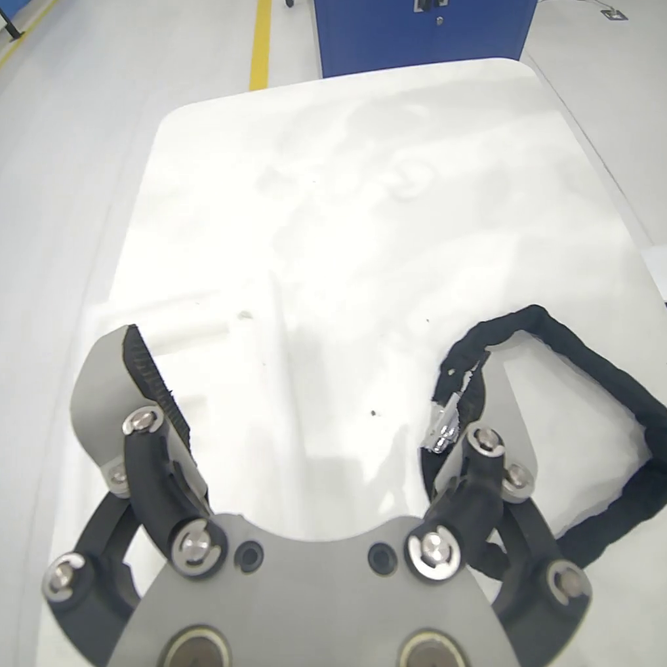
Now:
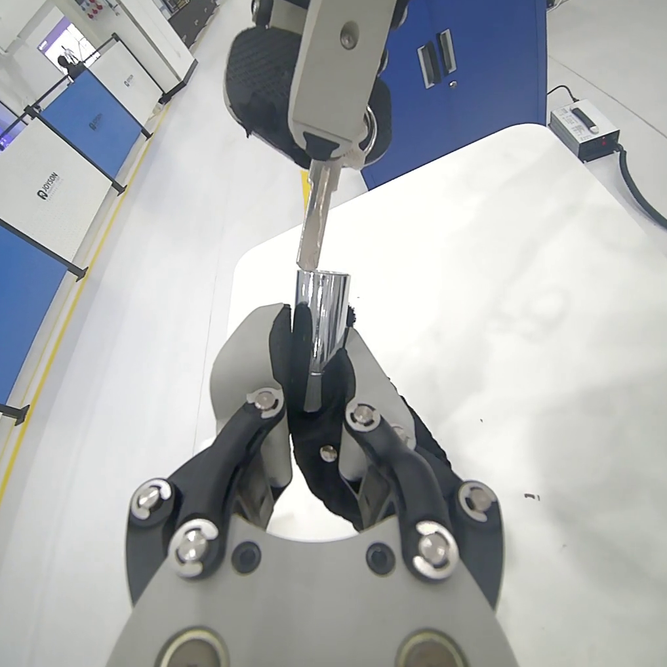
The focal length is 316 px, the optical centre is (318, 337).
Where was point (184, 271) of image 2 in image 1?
[82, 149]
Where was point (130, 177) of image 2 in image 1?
[31, 23]
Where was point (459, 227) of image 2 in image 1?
[435, 136]
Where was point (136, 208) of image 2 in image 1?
[29, 62]
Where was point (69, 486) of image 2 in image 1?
out of view
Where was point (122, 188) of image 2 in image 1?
[17, 34]
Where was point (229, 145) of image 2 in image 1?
[168, 15]
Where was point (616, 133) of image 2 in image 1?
hidden
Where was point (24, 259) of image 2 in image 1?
out of view
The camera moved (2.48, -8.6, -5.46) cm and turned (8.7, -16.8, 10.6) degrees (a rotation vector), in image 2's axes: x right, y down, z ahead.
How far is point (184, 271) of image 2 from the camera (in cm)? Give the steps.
Same point in image 1: (82, 149)
Lens distortion: too large to triangulate
Estimated depth ≈ 206.8 cm
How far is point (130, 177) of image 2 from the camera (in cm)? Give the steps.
Same point in image 1: (31, 23)
Lens distortion: too large to triangulate
Estimated depth ≈ 392.0 cm
